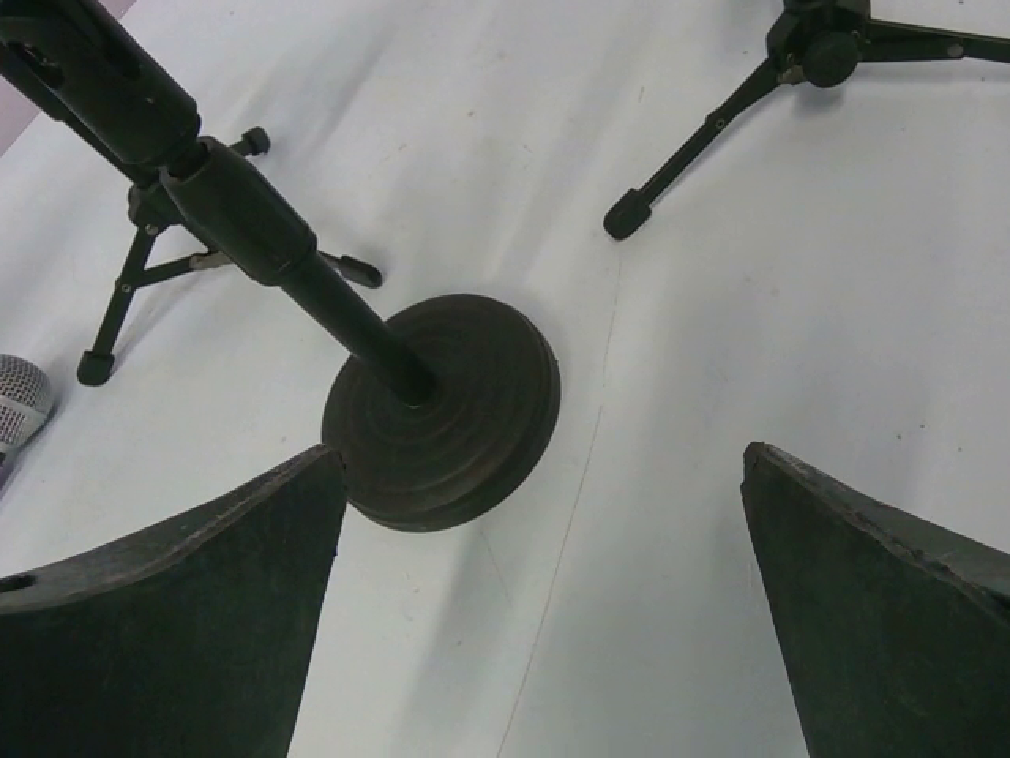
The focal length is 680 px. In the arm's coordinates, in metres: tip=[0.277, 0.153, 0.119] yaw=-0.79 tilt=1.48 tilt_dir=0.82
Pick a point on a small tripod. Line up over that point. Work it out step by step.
Small tripod: pixel (826, 38)
Going straight down, the gripper lands at: (659, 593)
Gap right in the image ≈ 0.100 m
Gap up in the image ≈ 0.205 m
Image right, in the arm's axes = (cos(yaw), sin(yaw)) = (cos(-0.79), sin(-0.79)) = (0.704, -0.710)
Image up, in the arm's axes = (-sin(yaw), cos(yaw)) = (0.710, 0.704)
Move = gap right · image right + gap up · image up = 0.100 · (0.704, -0.710) + 0.205 · (0.710, 0.704) = (0.216, 0.073) m
Goal = tip + move = (0.277, 0.153) + (0.216, 0.073) = (0.493, 0.226) m
Length of the move = √(0.216² + 0.073²) = 0.228 m
Lined up to begin with (within 0.02 m)? 0.228 ≥ 0.02, so no
